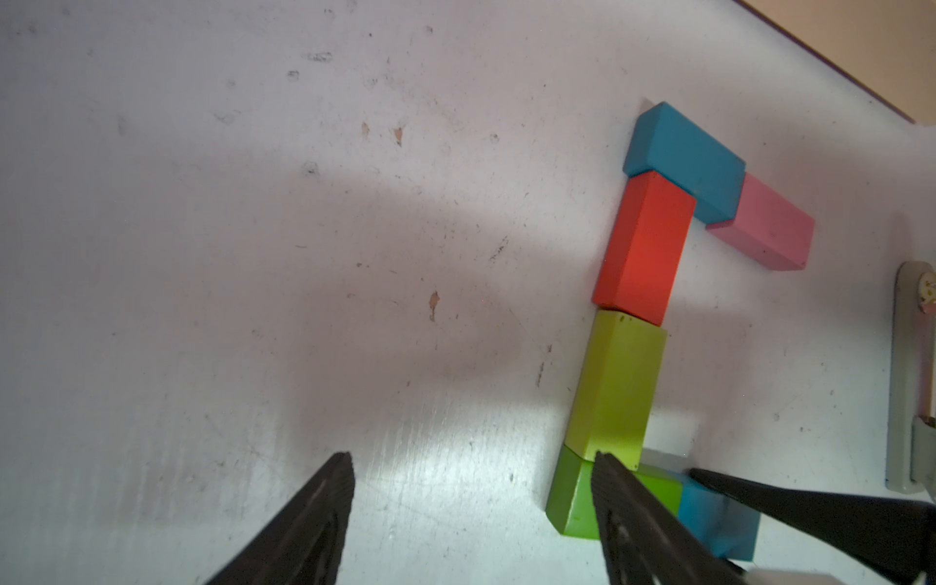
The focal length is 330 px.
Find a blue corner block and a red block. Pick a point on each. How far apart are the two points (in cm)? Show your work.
Blue corner block: pixel (674, 149), depth ≈ 14.9 cm
Red block: pixel (654, 216), depth ≈ 14.5 cm
Offset across the image ≈ 3.2 cm
Depth offset = 14.9 − 14.5 = 0.4 cm
Total distance = √(offset across the image² + depth offset²) = √(3.2² + 0.4²) = 3.2 cm
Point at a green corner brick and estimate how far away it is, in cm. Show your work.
Location: (615, 391)
Opposite edges: (579, 380), (652, 397)
Span in the image = √((652 − 579)² + (397 − 380)²) = 75 px
Actual span ≈ 3.2 cm
Distance from the camera = focal length × actual span ÷ span in the image = 330 × 3.2 ÷ 75 = 14.1 cm
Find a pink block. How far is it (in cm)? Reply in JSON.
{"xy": [768, 230], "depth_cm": 16.8}
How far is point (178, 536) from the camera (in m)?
0.103
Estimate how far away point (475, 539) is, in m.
0.134
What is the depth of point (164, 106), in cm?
10.2
